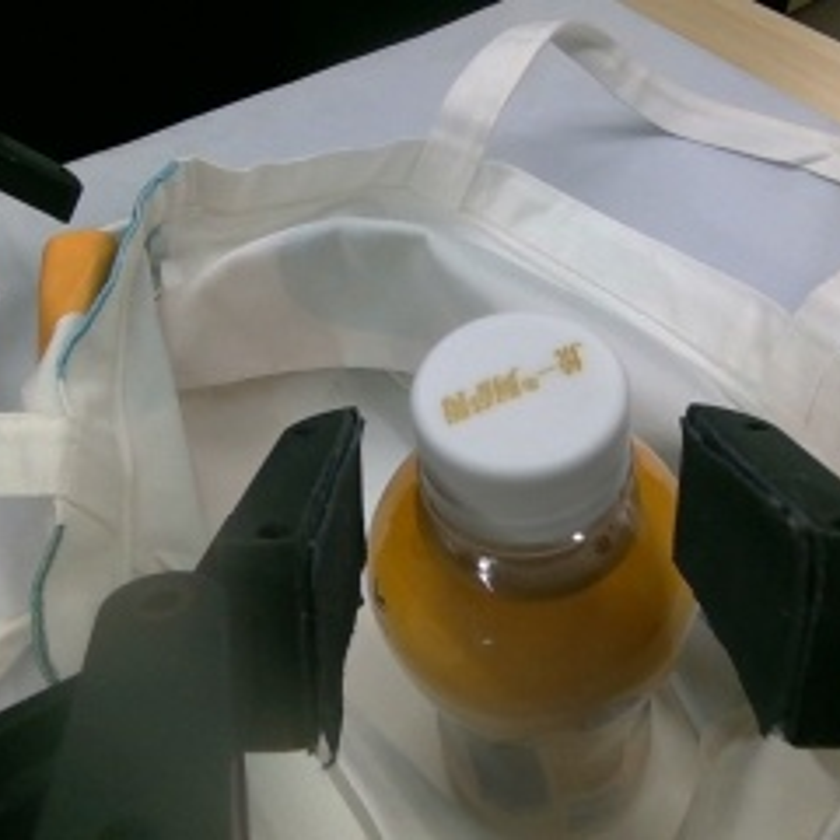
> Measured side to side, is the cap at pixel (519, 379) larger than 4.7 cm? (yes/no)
No
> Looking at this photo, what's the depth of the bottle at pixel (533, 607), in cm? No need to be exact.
9 cm
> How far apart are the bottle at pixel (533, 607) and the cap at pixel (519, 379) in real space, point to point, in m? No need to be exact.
0.03 m
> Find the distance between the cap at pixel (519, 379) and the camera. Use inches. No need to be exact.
3 in
